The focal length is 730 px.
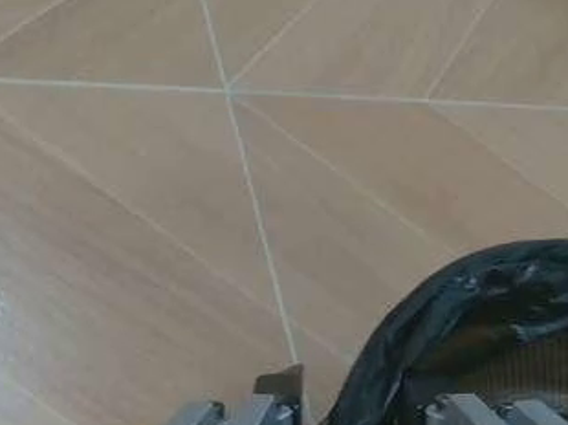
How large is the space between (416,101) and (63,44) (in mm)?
313

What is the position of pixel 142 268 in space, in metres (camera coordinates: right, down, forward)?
(-0.095, 0.038, 0.488)

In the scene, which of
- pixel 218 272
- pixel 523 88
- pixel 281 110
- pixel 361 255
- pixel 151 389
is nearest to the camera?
pixel 151 389

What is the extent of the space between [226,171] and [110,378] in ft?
0.601

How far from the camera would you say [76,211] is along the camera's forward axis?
1.619ft

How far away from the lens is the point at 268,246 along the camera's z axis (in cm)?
53.1

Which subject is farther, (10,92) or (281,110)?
(281,110)

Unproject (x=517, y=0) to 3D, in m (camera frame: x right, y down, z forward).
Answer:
(0.269, -0.244, 0.821)

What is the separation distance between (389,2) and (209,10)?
200 mm

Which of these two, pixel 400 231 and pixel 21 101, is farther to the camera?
pixel 400 231

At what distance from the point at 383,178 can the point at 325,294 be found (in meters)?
0.131

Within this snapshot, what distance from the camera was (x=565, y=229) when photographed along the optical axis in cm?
65.6

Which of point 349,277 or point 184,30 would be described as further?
point 184,30

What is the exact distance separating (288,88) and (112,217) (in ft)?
0.664

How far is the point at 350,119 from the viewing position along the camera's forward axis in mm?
626

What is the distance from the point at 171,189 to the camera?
0.528m

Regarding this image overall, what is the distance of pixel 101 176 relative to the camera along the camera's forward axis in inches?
20.25

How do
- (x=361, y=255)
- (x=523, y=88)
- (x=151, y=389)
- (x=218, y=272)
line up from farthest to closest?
(x=523, y=88) → (x=361, y=255) → (x=218, y=272) → (x=151, y=389)

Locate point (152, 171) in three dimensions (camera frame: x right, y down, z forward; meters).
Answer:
(-0.095, -0.030, 0.530)

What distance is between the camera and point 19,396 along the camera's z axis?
42.0cm

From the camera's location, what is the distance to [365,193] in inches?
23.24

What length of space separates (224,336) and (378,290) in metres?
0.128

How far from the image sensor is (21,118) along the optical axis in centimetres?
51.6
